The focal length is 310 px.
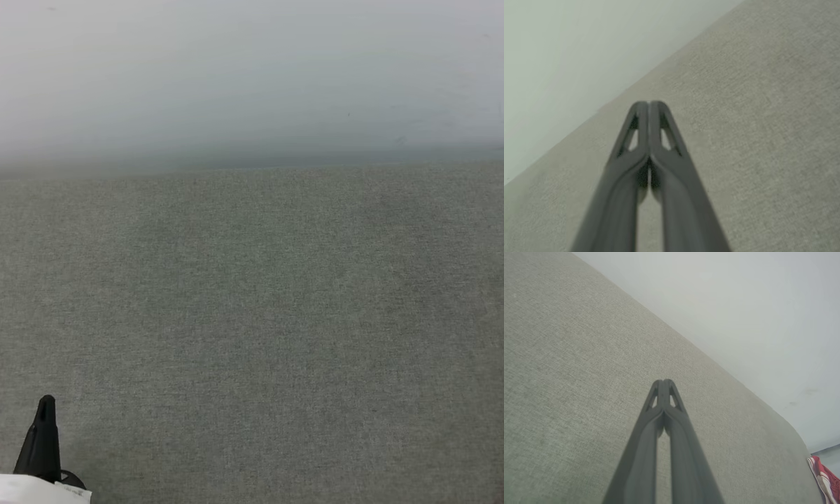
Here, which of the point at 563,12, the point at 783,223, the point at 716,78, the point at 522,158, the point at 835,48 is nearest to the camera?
the point at 783,223

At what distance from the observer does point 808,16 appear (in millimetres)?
297

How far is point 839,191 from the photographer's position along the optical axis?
19.0 cm

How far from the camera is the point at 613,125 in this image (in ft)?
1.43

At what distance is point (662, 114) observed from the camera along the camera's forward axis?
0.317 feet

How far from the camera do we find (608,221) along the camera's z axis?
0.07m

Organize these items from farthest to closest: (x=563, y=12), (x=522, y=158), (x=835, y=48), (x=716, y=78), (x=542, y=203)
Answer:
(x=522, y=158)
(x=563, y=12)
(x=542, y=203)
(x=716, y=78)
(x=835, y=48)

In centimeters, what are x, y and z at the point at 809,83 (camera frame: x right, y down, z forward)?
(10.7, -3.3, 24.7)

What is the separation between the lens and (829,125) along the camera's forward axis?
0.22 metres

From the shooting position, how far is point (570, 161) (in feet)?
1.49

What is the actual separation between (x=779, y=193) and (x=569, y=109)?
2.109 ft

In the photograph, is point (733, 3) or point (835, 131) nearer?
point (835, 131)

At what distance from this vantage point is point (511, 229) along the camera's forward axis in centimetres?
44.7

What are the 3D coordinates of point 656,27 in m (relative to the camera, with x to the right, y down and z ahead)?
(-0.034, -0.208, 0.633)

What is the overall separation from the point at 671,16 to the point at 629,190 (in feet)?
1.96

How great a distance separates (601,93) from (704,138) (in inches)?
19.48

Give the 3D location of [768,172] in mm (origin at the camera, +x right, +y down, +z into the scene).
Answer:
(66, 32, 224)

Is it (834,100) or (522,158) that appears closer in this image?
(834,100)

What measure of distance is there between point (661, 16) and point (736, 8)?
225mm

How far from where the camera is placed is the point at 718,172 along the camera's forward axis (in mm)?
252

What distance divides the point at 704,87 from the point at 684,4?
0.34 meters

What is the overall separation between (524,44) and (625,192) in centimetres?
68.3

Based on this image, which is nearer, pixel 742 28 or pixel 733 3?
pixel 742 28
